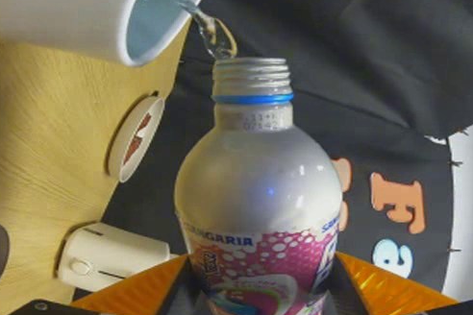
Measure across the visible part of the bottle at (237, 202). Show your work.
Actual size ≈ 5.9 cm
Endpoints: (175, 202), (340, 202)
Size in the image = 340 - 175 = 165 px
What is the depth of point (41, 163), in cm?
24.8
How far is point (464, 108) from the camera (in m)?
0.95
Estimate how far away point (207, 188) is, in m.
0.10
